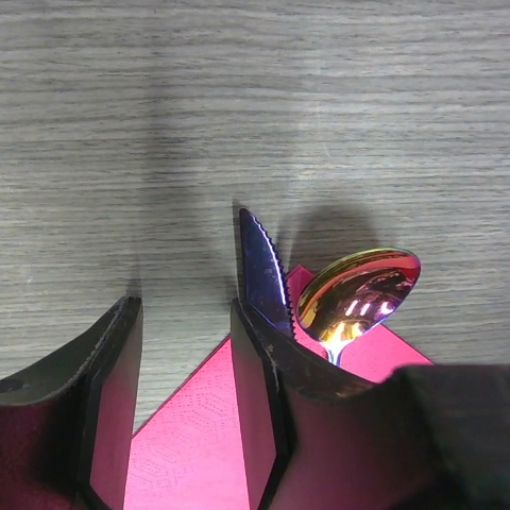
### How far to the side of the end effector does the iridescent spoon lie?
right: 5.7cm

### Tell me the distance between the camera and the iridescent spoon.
about 13.0cm

